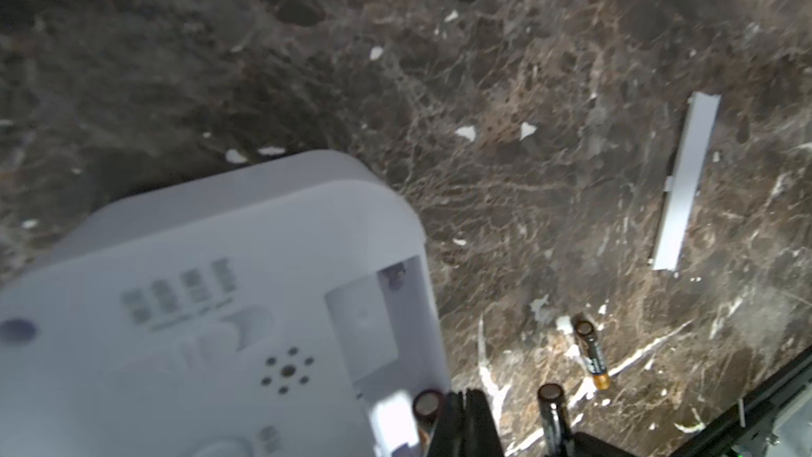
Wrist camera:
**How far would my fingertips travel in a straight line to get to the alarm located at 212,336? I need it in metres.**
~0.062 metres

